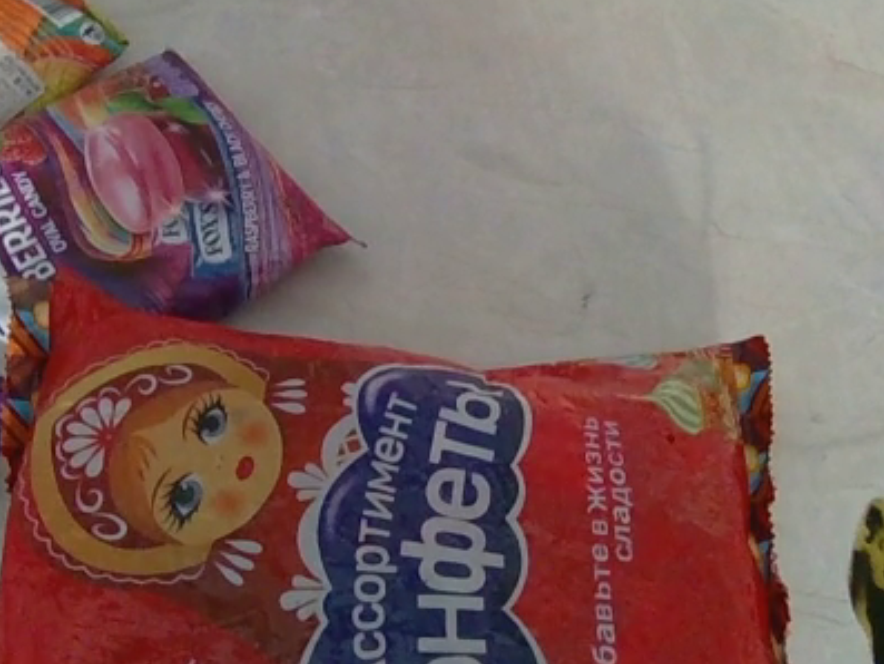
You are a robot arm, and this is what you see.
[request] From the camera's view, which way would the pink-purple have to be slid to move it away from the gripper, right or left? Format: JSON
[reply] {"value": "left"}
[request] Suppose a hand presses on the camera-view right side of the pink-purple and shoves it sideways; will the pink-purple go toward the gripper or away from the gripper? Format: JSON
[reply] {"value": "away from the gripper"}
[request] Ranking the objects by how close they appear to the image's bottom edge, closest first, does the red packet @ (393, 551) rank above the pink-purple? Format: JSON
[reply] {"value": "yes"}
